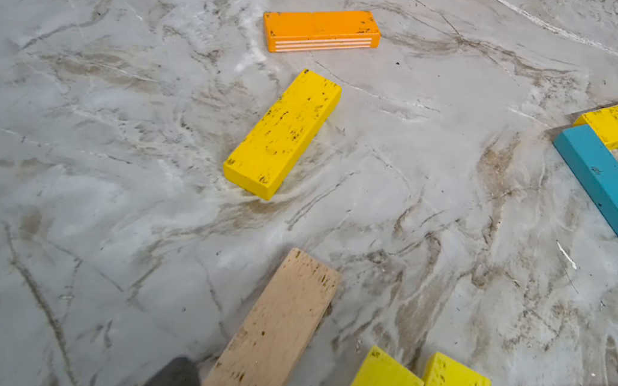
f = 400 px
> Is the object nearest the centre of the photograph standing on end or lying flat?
Lying flat
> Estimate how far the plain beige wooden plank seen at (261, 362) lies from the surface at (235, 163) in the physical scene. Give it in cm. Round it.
10
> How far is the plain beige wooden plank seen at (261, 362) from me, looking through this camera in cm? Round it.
19
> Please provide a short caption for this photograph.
Coloured blocks on a marbled surface
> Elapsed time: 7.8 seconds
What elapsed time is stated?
The stated elapsed time is 7.8 seconds.
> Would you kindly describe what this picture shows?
The picture shows yellow, orange, blue and beige rectangular blocks, several with dark specks, scattered on a grey and brown marble-patterned surface.
